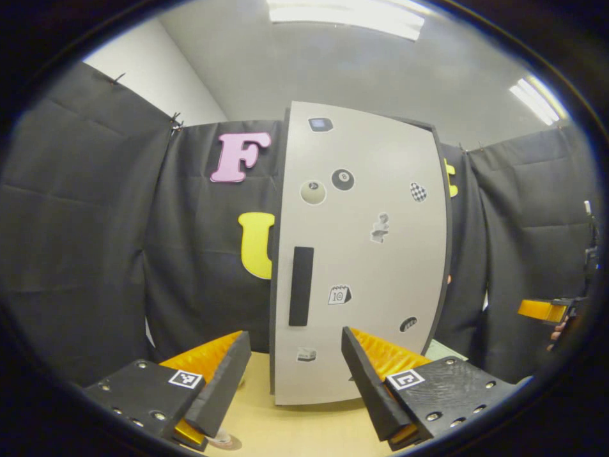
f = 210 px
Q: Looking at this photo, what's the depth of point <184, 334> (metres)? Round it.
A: 0.75 meters, roughly.
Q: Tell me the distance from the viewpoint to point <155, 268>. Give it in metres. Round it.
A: Estimated at 0.76 meters.
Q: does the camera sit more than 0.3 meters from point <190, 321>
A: Yes
